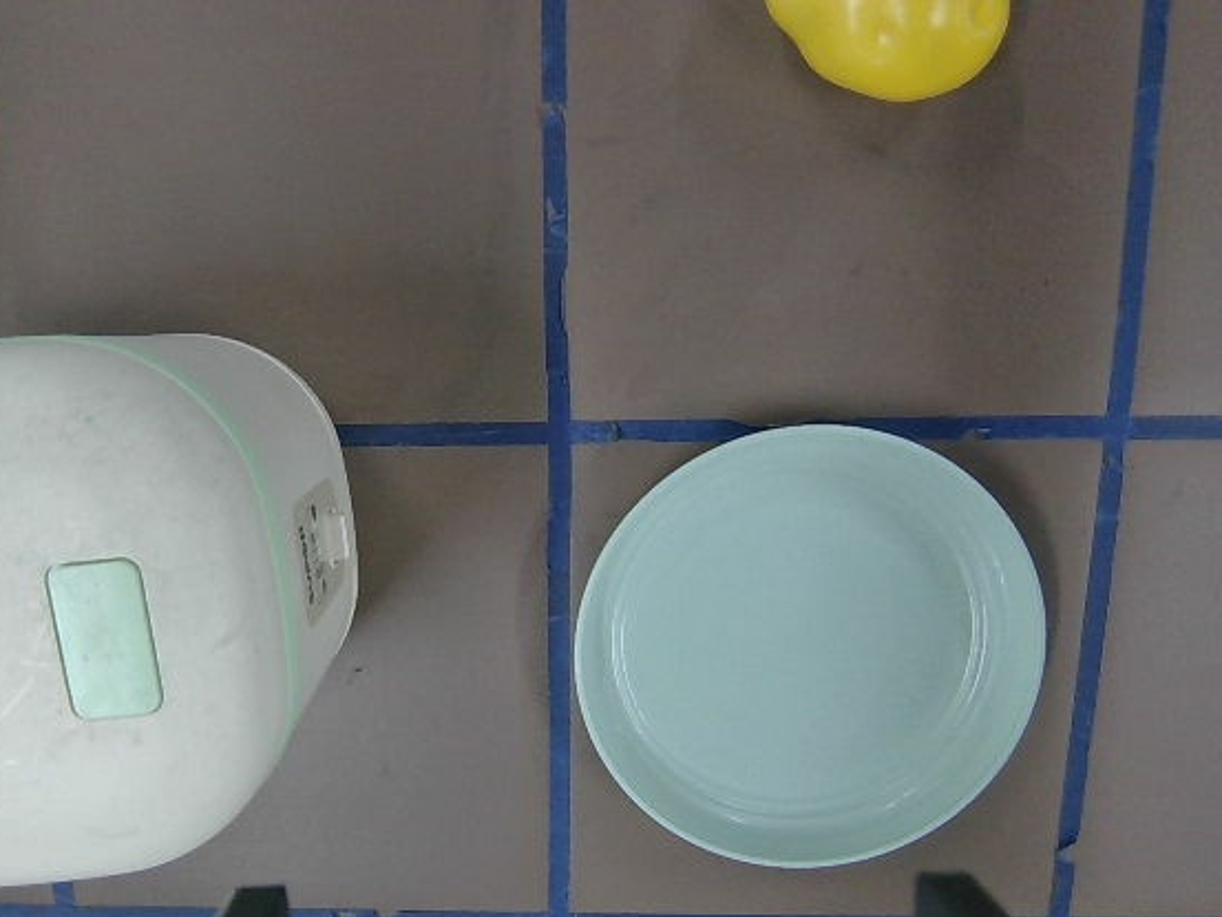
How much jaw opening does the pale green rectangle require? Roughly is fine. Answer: 26 mm
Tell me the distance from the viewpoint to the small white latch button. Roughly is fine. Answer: 378 mm
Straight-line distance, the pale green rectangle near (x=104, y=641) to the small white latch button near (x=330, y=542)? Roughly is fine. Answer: 109 mm
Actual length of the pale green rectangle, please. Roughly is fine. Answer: 45 mm
